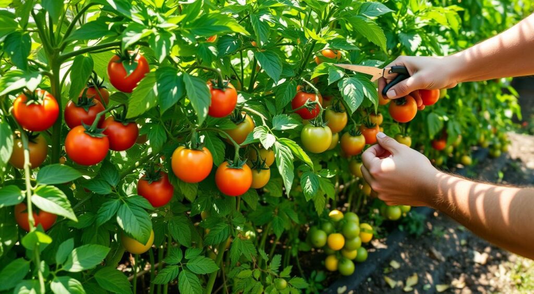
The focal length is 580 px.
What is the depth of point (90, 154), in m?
0.769
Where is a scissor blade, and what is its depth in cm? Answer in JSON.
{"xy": [364, 70], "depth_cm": 97.0}
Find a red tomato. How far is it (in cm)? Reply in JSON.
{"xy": [36, 111], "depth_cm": 74.9}
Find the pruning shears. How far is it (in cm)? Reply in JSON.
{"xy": [380, 72], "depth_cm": 99.5}
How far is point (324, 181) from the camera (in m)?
0.980
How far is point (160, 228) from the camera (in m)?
0.908
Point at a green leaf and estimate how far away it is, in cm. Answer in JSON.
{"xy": [284, 164], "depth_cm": 81.7}
